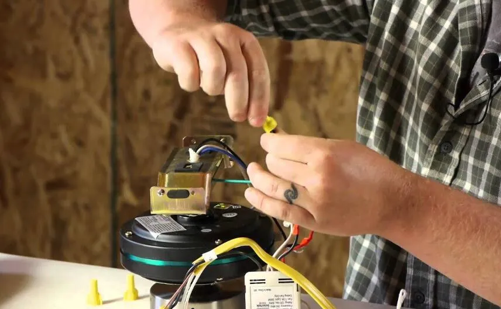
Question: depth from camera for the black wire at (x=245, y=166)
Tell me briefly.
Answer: It's roughly 82.5cm from the lens.

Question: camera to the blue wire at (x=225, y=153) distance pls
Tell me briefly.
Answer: Depth: 83.3cm.

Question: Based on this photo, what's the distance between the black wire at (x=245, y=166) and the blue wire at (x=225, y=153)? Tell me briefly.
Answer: Estimated: 2.3cm.

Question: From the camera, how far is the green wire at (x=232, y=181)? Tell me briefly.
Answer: Depth: 80.9cm.

